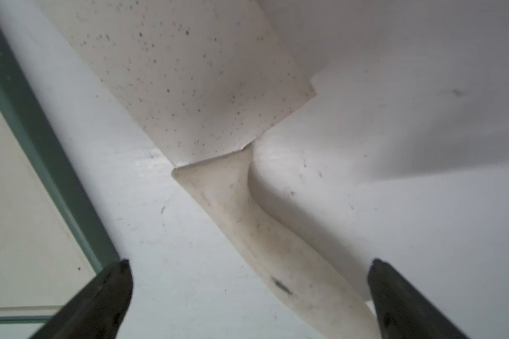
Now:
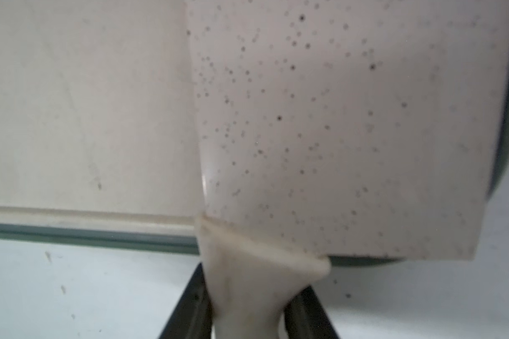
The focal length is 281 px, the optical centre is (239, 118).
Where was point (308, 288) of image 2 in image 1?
on the gripper
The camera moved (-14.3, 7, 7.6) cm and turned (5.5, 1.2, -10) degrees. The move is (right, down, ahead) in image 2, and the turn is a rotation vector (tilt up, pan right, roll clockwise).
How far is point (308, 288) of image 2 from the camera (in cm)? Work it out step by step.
Match in image 1: it moves with the camera, so can't triangulate
Depth: about 8.0 cm
